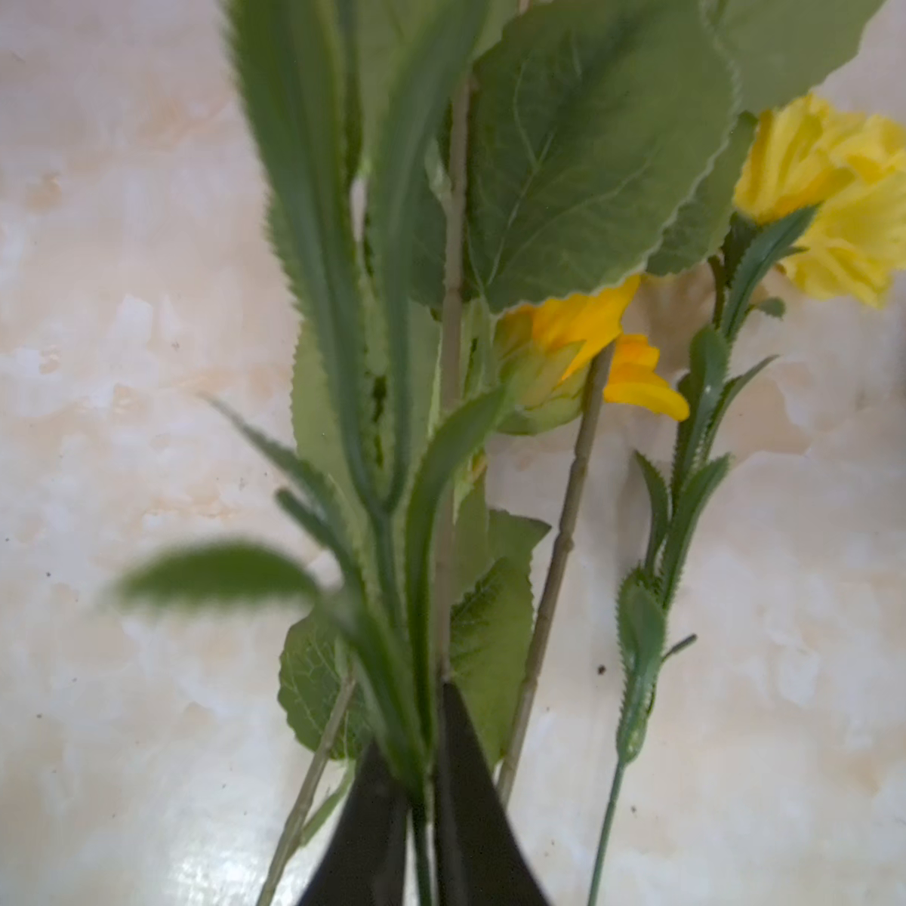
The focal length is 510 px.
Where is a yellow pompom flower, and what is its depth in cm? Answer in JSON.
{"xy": [831, 158], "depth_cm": 13.2}
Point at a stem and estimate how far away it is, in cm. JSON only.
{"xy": [605, 356], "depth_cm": 12.8}
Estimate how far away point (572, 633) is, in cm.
16.8
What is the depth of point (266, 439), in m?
0.17
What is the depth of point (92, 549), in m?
0.17
